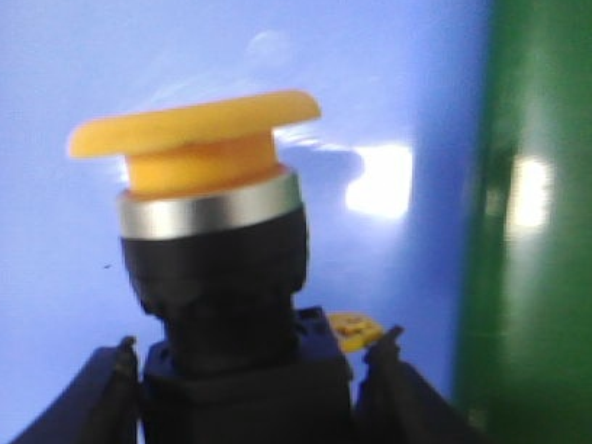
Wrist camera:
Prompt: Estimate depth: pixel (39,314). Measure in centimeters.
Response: Around 24.5 centimeters

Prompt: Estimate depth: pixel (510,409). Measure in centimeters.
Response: Around 17.7 centimeters

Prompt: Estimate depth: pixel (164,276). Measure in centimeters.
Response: Around 10.2 centimeters

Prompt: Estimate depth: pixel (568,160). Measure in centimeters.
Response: Around 17.3 centimeters

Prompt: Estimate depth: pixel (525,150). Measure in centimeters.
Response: Around 17.5 centimeters

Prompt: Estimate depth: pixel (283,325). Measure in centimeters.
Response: Around 11.0 centimeters

